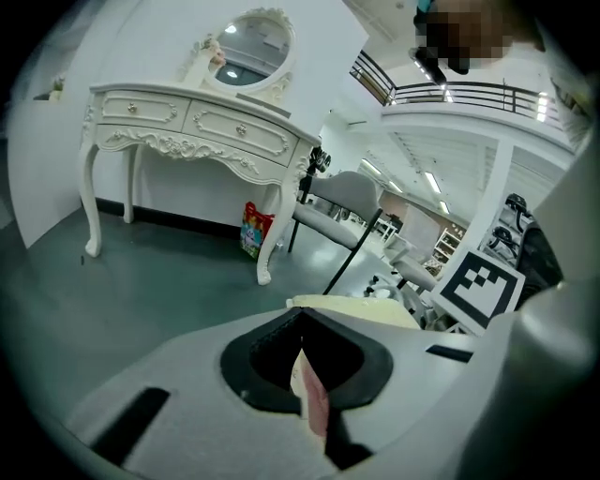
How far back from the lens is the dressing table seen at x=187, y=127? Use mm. Around 320 mm.
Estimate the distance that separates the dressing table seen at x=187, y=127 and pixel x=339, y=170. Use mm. 4211 mm
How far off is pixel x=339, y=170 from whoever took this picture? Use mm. It's 3867 mm away.
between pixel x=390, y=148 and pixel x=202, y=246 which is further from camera I think pixel x=390, y=148.
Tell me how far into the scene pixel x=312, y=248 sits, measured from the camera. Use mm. Looks like 1442 mm.
